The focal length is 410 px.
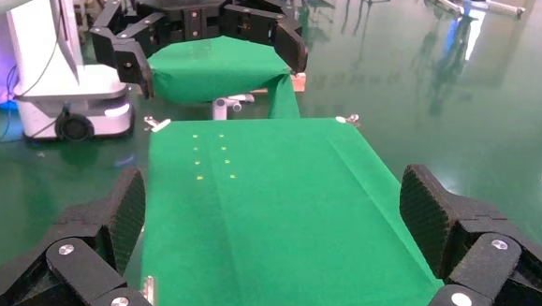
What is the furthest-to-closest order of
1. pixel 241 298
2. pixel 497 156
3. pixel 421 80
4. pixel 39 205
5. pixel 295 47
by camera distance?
pixel 421 80
pixel 497 156
pixel 39 205
pixel 241 298
pixel 295 47

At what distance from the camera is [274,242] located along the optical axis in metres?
0.76

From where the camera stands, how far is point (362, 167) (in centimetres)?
97.5

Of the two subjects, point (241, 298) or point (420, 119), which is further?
point (420, 119)

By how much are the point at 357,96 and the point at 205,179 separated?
1940 mm

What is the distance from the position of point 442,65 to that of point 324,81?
3.173ft

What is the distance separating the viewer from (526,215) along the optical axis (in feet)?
5.84

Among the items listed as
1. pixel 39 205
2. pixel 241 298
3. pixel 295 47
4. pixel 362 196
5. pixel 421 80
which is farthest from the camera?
pixel 421 80

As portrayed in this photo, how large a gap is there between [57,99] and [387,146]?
1666 millimetres

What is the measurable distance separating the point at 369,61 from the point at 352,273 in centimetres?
270.3

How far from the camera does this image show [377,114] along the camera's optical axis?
97.96 inches

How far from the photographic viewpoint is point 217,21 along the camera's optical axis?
1.055 ft

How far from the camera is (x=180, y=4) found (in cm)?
30.1

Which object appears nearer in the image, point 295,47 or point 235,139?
point 295,47

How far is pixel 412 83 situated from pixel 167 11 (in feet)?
9.19

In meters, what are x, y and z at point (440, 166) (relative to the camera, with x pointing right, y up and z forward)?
(0.835, -0.065, 2.068)

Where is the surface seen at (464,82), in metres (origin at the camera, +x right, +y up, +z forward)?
(1.340, 0.488, 2.904)

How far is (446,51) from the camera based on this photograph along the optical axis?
338.0 centimetres

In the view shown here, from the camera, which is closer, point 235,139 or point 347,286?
point 347,286

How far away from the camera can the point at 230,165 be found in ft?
3.16

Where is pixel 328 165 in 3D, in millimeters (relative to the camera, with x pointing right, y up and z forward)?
(133, -29, 975)

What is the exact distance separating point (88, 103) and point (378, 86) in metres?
1.85

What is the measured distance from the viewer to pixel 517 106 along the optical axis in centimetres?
262.0
